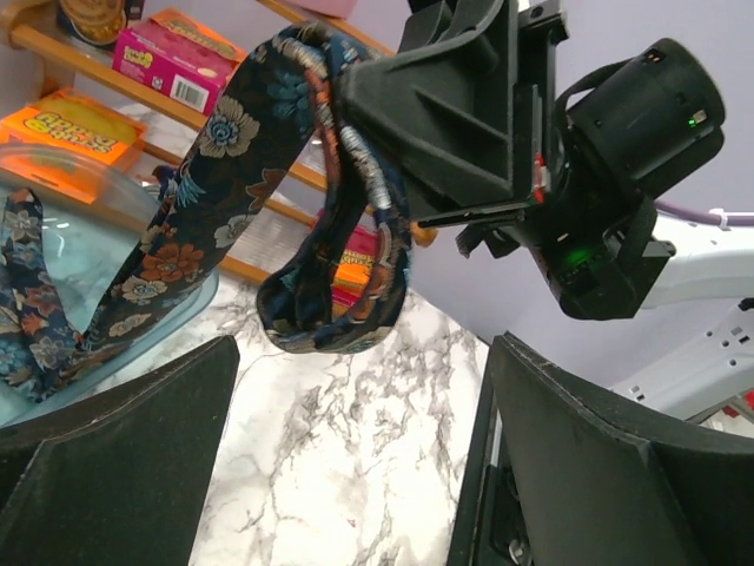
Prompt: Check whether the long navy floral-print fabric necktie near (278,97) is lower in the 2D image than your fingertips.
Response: No.

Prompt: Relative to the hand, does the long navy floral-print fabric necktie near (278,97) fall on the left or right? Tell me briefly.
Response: Left, that's it.

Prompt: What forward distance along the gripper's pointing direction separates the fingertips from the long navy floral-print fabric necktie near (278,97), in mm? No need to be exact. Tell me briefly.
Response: Roughly 67 mm.

